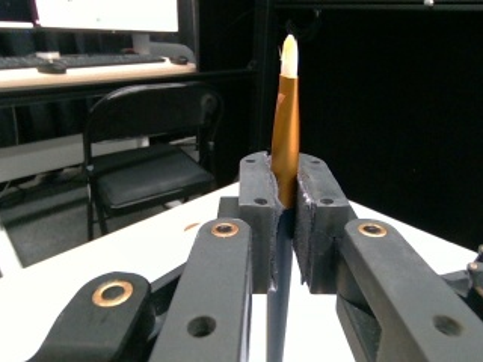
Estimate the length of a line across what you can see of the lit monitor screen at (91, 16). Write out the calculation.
True size ≈ 58.5 cm
Edges: (38, 16), (177, 16)
Apparent size = 177 - 38 = 139 px
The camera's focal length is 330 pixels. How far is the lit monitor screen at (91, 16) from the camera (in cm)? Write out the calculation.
Distance = focal length × true size / apparent size = 330 × 58.5 / 139 = 138.9 cm
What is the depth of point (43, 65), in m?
1.124
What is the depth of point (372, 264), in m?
0.063
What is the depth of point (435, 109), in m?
1.076
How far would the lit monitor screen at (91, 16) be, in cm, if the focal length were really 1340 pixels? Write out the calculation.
Distance = focal length × true size / apparent size = 1340 × 58.5 / 139 = 564.0 cm
